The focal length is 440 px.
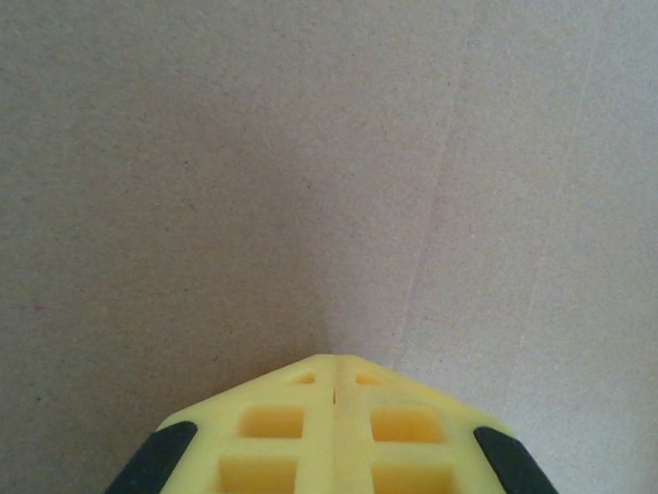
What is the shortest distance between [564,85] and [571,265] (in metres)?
0.055

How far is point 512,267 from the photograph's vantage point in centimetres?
12.3

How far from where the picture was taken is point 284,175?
0.086 m

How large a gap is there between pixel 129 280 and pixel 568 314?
0.131m

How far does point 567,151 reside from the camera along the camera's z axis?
12.7 cm

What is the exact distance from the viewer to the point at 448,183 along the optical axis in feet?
0.349

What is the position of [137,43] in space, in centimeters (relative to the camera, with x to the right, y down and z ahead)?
(-3.1, -3.3, 7.0)

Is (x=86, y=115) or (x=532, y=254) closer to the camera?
(x=86, y=115)

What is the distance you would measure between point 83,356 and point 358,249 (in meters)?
0.057

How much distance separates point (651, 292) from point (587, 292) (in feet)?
0.142

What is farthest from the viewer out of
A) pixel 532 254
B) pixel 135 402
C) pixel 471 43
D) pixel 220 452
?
pixel 532 254

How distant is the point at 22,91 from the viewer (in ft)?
0.210

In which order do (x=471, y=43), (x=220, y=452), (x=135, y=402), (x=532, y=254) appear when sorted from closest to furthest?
(x=220, y=452), (x=135, y=402), (x=471, y=43), (x=532, y=254)

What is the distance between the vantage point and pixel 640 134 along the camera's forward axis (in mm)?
144

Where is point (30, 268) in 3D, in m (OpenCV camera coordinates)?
(-0.047, 0.003, 0.068)

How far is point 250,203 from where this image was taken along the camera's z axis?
0.274 ft

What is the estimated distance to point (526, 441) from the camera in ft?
0.459

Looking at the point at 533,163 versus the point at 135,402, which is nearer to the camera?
the point at 135,402

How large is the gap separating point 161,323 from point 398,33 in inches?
3.03

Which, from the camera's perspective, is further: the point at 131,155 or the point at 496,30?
the point at 496,30

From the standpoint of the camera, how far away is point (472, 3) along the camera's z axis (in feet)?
0.333

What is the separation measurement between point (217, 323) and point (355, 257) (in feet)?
0.107

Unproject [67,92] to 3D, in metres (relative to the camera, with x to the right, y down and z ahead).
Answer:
(-0.041, -0.024, 0.067)
